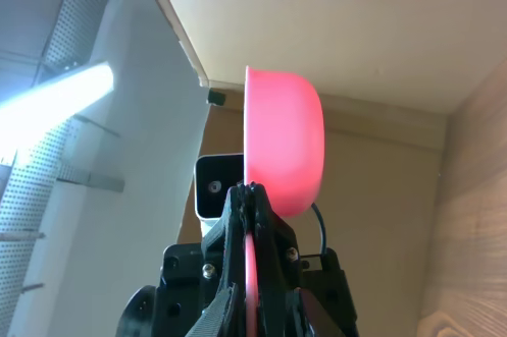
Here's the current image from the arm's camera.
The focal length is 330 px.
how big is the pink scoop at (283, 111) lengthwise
Around 0.063 m long.
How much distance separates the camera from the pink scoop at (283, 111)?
I'd estimate 0.135 m.
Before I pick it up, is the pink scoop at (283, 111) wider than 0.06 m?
Nope
